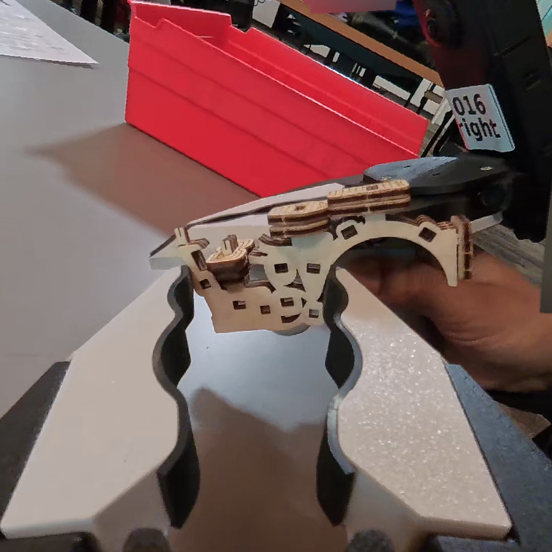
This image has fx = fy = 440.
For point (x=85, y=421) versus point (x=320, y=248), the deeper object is point (x=320, y=248).
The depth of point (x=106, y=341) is 96 mm.
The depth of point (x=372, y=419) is 77 mm.
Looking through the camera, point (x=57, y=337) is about 211 mm away.
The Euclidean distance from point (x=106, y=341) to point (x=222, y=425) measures 129 mm.
